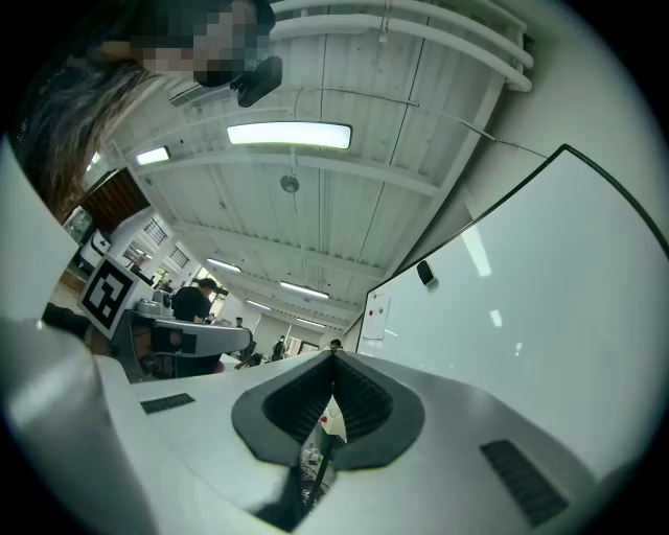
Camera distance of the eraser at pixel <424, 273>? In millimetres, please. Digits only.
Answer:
574
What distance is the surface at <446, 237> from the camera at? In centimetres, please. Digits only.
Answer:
146.9
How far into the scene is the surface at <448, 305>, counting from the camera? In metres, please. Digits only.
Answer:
0.447
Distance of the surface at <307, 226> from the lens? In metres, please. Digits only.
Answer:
2.371
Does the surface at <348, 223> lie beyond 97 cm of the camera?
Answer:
Yes
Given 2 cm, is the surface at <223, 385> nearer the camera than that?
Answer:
No
